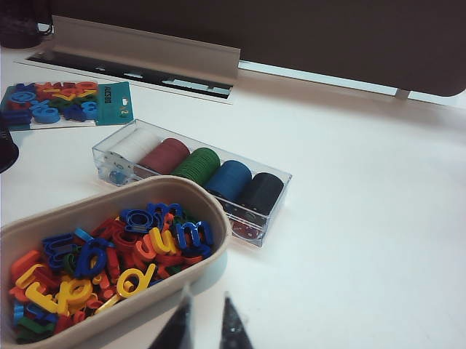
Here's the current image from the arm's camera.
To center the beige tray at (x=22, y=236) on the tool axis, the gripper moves 6 inches to the left and 4 inches down.
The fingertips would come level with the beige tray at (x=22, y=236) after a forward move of 5 inches.
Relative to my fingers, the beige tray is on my left.
